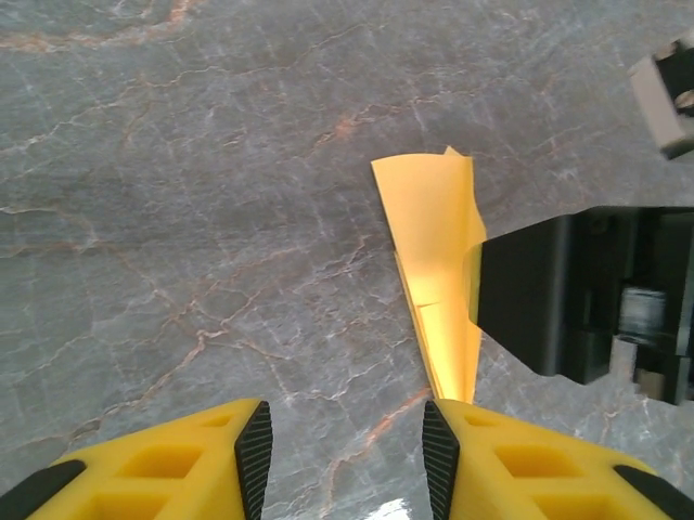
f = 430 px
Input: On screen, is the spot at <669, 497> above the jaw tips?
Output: no
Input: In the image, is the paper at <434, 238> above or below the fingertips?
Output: above
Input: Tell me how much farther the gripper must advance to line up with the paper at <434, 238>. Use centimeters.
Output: 18.6
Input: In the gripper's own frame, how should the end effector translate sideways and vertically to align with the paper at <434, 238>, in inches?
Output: right: 2.2, then down: 1.4
